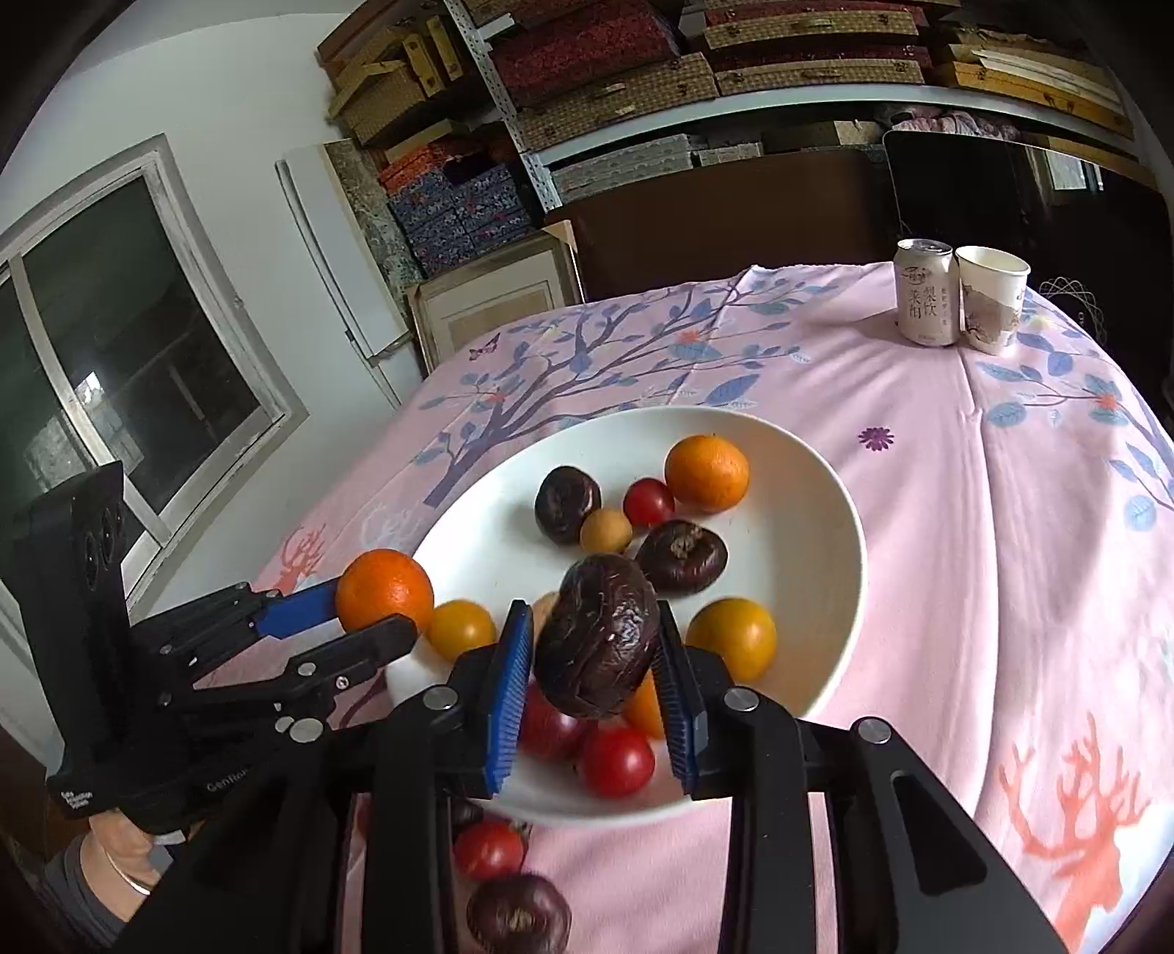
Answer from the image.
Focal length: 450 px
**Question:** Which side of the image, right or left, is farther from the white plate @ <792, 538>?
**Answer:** left

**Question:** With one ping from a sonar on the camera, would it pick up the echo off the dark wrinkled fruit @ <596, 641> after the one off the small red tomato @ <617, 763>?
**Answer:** no

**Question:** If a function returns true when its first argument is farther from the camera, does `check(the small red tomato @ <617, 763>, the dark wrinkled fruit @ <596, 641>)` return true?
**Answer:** yes

